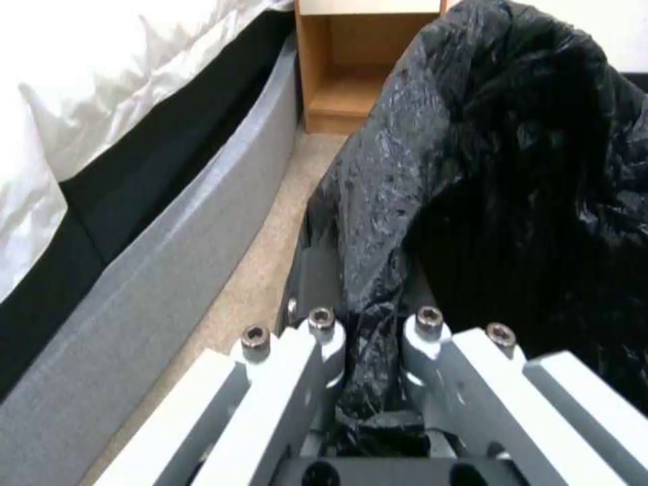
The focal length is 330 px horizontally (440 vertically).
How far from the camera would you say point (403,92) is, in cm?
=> 12.2
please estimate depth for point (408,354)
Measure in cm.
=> 9.0
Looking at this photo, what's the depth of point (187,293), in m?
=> 0.615
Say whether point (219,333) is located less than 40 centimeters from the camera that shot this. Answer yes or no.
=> No.
